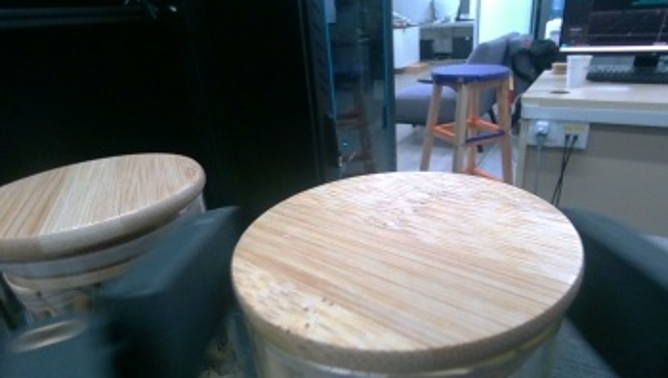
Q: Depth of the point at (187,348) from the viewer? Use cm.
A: 7.2 centimetres
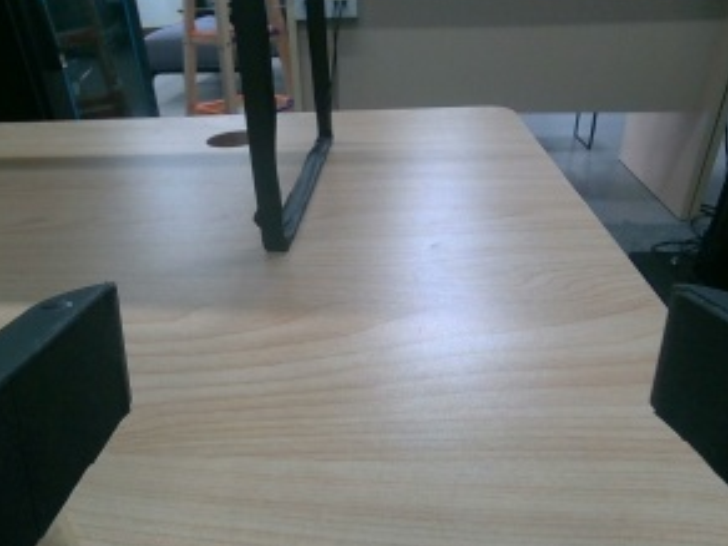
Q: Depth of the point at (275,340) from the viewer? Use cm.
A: 24.7 centimetres
